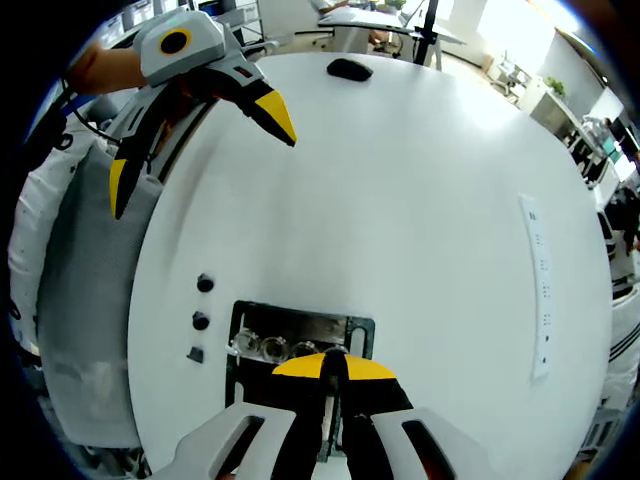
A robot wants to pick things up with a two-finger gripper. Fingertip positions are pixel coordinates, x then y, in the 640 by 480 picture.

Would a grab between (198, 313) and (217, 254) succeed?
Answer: No

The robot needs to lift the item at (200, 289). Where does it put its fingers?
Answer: [[194, 280], [222, 286]]

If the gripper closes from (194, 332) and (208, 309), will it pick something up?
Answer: Yes

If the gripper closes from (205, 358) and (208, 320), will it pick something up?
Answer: No

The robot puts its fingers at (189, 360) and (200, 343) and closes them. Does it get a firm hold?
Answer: Yes

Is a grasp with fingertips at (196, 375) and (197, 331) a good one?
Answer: No

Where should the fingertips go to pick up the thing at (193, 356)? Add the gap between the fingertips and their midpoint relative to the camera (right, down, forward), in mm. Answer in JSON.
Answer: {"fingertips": [[178, 342], [219, 369]], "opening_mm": 60, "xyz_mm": [-140, 104, 175]}

